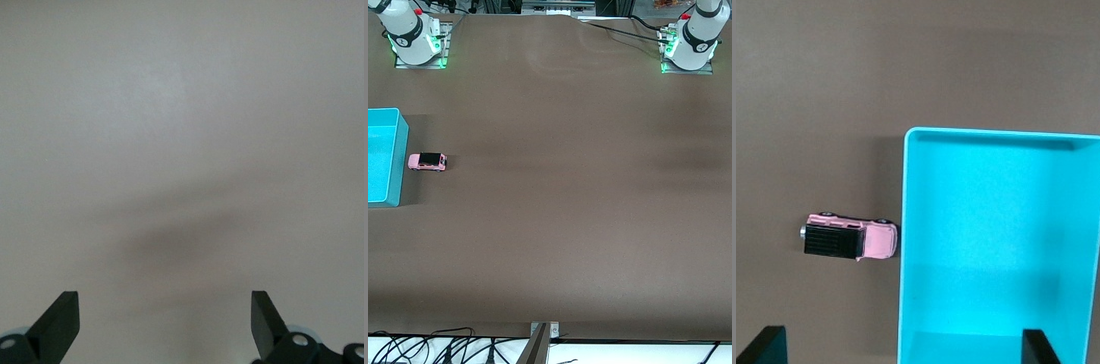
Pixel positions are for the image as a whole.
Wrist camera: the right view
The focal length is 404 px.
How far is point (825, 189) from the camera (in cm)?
56.6
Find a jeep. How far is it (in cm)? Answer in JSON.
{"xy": [850, 238], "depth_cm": 53.2}
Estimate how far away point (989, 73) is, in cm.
54.1
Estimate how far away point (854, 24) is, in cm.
52.9
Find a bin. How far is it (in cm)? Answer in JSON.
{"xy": [1004, 133], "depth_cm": 43.8}
